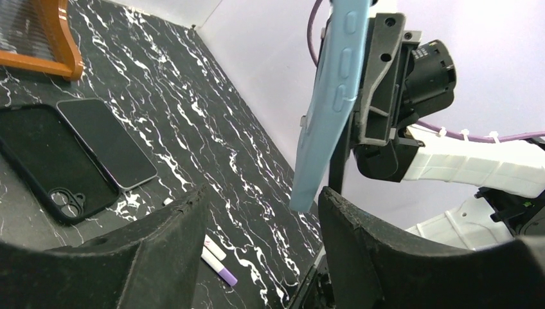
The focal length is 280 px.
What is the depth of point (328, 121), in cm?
11.6
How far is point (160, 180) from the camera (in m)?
0.419
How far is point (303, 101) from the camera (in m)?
0.797
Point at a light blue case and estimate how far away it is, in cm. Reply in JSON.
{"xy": [343, 48], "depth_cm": 9.7}
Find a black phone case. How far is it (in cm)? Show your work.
Location: (55, 164)
Edge pixels: (25, 181), (78, 138)
Apparent size = √((78 − 25)² + (181 − 138)²) = 68 px
Real size ≈ 8.1 cm
Distance = focal length × real size / apparent size = 280 × 8.1 / 68 = 33.4 cm
